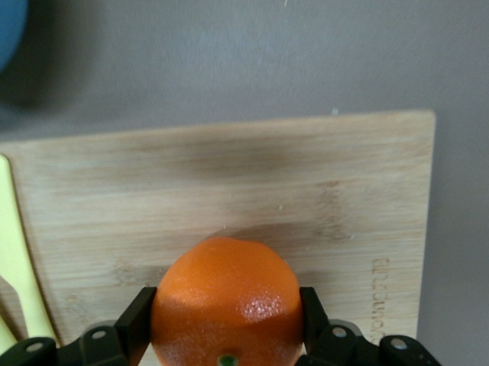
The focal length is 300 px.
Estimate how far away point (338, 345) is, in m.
0.101
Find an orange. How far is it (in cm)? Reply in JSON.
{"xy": [226, 309], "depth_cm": 12.1}
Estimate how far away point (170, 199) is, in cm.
16.4
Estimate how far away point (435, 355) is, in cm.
20.8
